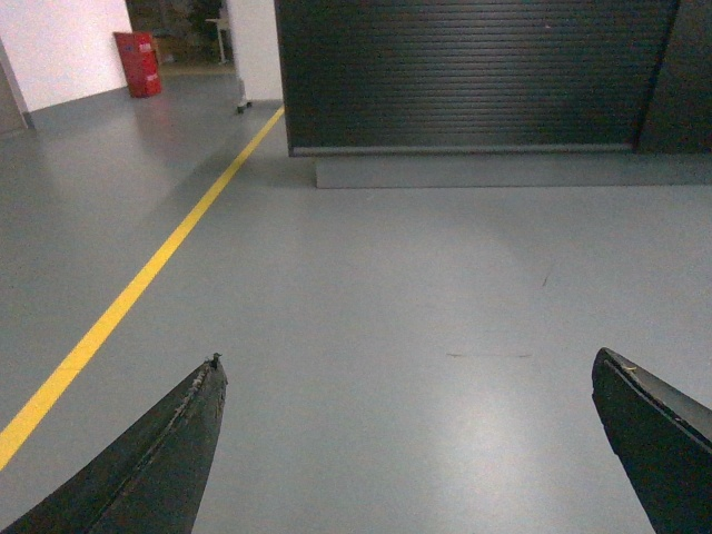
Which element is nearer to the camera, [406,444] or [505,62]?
[406,444]

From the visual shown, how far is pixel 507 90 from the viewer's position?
1571mm

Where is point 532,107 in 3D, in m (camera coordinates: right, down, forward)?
(0.601, -0.606, 1.596)

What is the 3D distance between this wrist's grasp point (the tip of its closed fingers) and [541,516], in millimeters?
692

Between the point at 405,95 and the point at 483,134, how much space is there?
0.322 meters

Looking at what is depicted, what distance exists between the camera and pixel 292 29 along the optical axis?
1510 mm

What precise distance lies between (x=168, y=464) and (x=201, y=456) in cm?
1.2

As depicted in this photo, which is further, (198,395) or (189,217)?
(189,217)

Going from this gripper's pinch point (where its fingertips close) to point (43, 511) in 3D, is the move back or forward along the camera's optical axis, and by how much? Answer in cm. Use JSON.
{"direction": "back", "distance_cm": 3.7}

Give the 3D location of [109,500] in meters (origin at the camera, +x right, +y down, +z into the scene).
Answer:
(-0.037, 0.033, 0.064)

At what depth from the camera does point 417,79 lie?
5.127 feet

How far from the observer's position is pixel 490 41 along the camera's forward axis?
58.98 inches

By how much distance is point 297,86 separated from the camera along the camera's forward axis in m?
1.598

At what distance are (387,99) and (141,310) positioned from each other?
42.59 inches

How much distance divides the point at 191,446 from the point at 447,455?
0.735m

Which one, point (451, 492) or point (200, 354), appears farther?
point (200, 354)

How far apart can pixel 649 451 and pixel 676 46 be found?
1.894 metres

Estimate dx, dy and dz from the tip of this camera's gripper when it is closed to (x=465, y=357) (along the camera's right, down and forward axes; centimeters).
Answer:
(20.4, 15.3, 84.3)

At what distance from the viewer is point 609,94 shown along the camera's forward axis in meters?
1.571

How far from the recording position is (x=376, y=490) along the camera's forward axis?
0.694m

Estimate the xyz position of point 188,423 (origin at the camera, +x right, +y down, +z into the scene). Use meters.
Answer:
(-0.032, 0.027, 0.082)

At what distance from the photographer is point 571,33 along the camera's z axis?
1479mm

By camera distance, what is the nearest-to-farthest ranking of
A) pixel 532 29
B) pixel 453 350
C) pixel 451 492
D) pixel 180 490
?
pixel 180 490 → pixel 451 492 → pixel 453 350 → pixel 532 29

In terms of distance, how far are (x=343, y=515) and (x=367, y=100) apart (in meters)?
1.371

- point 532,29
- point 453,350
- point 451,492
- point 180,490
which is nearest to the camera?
point 180,490

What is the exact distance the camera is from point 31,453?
2.485 feet

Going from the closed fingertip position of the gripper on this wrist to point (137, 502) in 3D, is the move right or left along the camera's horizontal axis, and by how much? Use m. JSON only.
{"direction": "left", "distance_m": 0.044}
